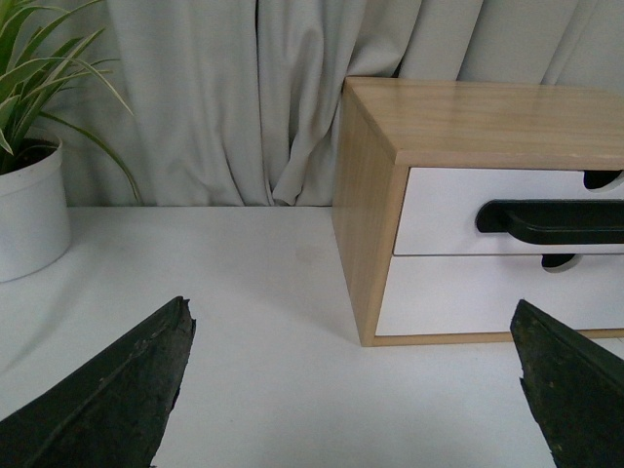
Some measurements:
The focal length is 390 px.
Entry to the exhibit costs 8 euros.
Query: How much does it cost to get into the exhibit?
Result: It costs 8 euros to get in.
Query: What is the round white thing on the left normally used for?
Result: It is normally used for holding a growing plant.
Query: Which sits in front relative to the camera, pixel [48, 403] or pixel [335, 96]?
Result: pixel [48, 403]
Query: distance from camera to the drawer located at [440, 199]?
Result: 11.5 in
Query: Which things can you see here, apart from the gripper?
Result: Wooden cabinet with drawers, potted plant, curtains, white surface
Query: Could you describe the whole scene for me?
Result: A wooden cabinet with two white drawer fronts and a long black piece across the upper one stands on a white surface. A leafy green plant in a white pot is on the left, and grey curtains hang behind. Two dark gripper fingers reach in from the bottom corners.
